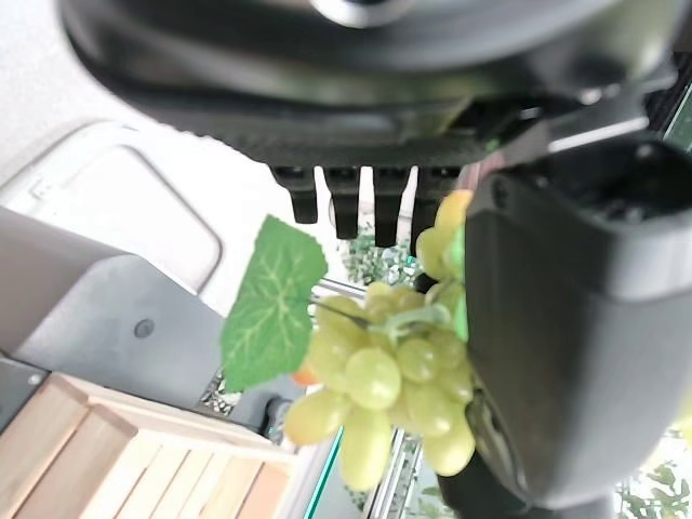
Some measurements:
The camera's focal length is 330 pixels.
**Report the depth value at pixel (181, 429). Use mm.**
356 millimeters

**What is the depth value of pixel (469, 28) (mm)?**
42 millimeters

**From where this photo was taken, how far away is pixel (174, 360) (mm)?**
459 millimeters

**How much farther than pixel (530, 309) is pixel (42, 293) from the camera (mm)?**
237 millimeters

